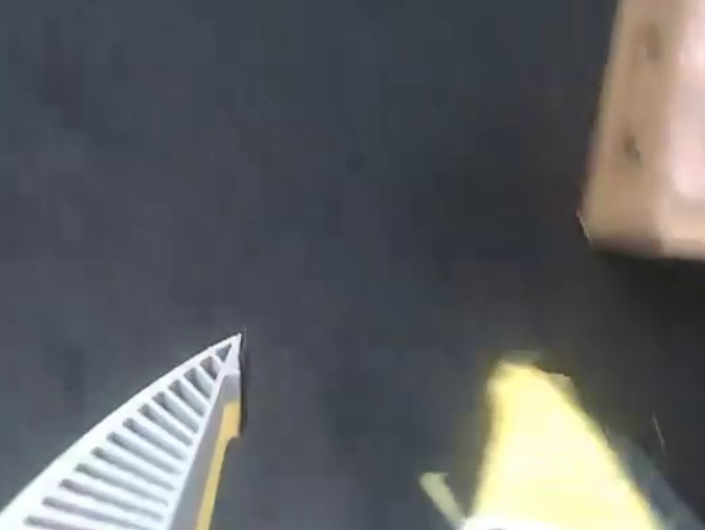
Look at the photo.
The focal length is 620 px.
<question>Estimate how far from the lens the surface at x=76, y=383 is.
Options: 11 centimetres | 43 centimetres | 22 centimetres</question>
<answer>22 centimetres</answer>
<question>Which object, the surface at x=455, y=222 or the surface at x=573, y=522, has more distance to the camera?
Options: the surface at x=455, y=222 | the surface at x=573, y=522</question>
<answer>the surface at x=455, y=222</answer>
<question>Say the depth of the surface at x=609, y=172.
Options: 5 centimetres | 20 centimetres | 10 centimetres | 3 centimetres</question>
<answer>20 centimetres</answer>
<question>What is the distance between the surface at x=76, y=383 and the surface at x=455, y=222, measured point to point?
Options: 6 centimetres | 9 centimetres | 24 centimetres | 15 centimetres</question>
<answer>15 centimetres</answer>
